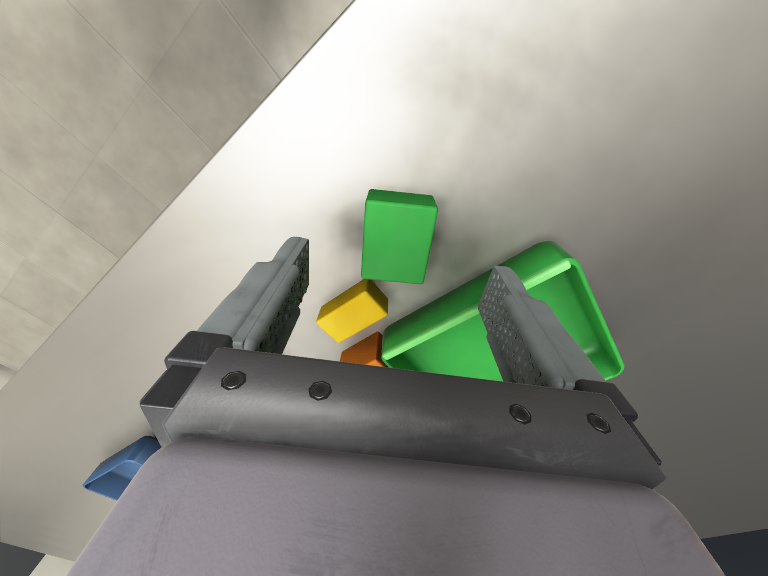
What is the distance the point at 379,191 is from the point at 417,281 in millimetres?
59

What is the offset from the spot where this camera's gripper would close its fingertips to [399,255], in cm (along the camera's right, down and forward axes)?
(0.1, -1.2, 1.6)

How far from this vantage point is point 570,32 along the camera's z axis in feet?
0.436

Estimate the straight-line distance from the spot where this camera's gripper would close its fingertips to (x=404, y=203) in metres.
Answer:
0.039

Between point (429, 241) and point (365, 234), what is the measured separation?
0.037 metres

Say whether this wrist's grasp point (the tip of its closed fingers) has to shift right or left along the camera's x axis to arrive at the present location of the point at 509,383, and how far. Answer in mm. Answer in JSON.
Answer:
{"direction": "right", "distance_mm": 22}

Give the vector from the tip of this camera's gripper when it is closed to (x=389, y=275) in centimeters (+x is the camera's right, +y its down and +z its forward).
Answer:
(-0.4, -0.1, 2.4)

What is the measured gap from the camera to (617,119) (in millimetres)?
151

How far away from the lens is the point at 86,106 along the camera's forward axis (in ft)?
2.651

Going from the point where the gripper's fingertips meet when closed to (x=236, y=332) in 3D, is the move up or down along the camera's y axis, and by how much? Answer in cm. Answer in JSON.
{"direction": "down", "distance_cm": 2.0}

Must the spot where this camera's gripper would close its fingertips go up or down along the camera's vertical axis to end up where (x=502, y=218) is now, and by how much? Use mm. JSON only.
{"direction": "up", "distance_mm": 37}

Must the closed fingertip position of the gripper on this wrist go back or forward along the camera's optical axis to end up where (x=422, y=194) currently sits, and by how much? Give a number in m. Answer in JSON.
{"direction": "forward", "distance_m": 0.020}

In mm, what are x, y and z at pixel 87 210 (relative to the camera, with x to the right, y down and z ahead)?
(-1011, -264, 975)

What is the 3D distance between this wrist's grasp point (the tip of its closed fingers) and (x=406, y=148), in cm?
7.3

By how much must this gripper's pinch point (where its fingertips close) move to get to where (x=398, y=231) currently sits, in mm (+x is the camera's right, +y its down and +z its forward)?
(0, -25, 8)

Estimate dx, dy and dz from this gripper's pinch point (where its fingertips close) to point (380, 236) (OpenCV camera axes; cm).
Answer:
(-1.0, -2.2, 1.0)

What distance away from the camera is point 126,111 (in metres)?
0.811

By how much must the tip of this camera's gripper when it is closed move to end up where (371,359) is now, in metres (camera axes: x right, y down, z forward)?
(-0.017, 0.060, 0.059)

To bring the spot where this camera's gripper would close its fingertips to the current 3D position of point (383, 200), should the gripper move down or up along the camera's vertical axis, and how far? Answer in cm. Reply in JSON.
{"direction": "up", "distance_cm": 4.0}

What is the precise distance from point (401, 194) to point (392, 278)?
0.050m
